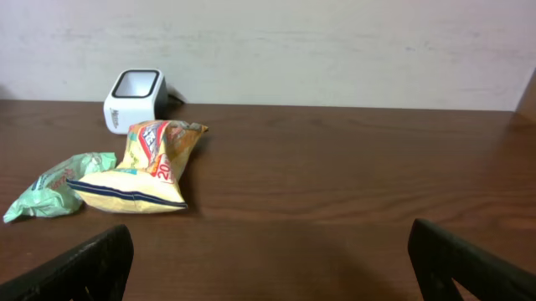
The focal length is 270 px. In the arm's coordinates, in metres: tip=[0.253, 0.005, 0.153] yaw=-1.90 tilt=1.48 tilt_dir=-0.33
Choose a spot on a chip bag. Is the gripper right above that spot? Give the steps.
Chip bag: at (135, 188)
Going straight down, the gripper lands: below the image
Offset right in the image: about -0.139 m
Offset up in the image: about 0.164 m
Image right, in the arm's axes = (cos(yaw), sin(yaw)) = (cos(-1.90), sin(-1.90)) = (-0.323, -0.946)
Image up, in the arm's axes = (-sin(yaw), cos(yaw)) = (0.946, -0.323)
Move = offset right * image right + offset up * image up = -0.139 * (-0.323, -0.946) + 0.164 * (0.946, -0.323) = (0.200, 0.079) m
Goal = tip + move = (0.253, 0.005) + (0.200, 0.079) = (0.453, 0.084) m
Length of the move = sqrt(0.200^2 + 0.079^2) = 0.215 m
Lined up (within 0.02 m)? 0.215 >= 0.02, so no
